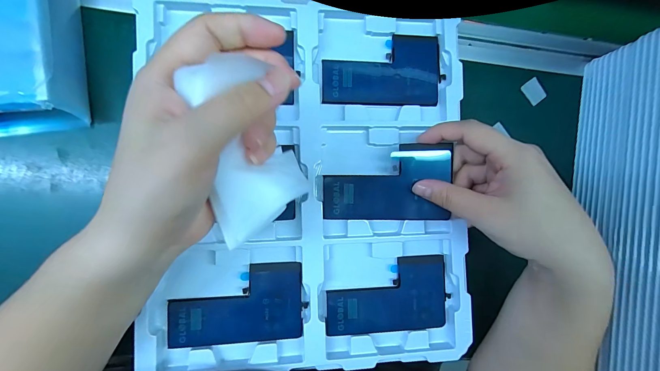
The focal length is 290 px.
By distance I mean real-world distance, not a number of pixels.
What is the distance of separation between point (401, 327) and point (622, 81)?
1.022 ft

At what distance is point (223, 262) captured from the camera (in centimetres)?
24.7

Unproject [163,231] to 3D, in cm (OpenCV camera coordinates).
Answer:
(-7.9, 2.2, 14.0)

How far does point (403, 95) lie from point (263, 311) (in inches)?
9.00

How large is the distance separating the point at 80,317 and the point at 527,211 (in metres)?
0.28

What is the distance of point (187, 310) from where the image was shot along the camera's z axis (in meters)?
0.24

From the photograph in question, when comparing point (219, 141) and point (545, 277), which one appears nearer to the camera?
point (219, 141)

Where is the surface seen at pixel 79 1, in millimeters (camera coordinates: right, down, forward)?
(-215, -159, 252)

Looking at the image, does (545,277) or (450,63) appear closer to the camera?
(545,277)

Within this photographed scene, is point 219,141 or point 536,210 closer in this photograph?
point 219,141

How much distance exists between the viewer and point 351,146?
0.27 metres

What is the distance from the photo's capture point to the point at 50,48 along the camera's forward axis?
0.22 metres

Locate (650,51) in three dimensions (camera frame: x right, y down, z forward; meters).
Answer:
(0.284, -0.119, 0.259)

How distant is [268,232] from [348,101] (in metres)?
0.14

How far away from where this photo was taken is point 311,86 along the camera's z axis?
25.4 cm

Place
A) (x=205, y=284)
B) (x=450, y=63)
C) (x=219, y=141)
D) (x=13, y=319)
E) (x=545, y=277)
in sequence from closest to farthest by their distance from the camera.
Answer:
(x=219, y=141)
(x=13, y=319)
(x=545, y=277)
(x=205, y=284)
(x=450, y=63)

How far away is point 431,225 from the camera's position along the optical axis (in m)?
0.27

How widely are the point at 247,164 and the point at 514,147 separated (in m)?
0.18

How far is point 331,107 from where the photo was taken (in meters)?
0.26

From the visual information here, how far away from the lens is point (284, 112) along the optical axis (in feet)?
0.85

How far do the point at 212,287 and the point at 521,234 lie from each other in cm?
24.0

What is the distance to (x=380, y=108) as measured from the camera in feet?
0.88

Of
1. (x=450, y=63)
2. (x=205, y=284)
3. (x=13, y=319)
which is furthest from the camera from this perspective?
(x=450, y=63)
